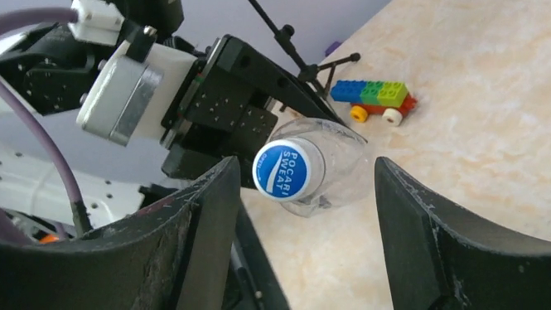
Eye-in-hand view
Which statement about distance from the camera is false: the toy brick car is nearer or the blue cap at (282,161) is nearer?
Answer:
the toy brick car is nearer
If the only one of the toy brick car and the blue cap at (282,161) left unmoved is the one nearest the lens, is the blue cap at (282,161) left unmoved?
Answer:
yes
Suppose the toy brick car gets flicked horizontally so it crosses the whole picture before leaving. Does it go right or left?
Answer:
left
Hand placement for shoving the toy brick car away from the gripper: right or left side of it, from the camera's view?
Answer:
left
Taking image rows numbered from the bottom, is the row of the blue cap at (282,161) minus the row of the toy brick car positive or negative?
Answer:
negative
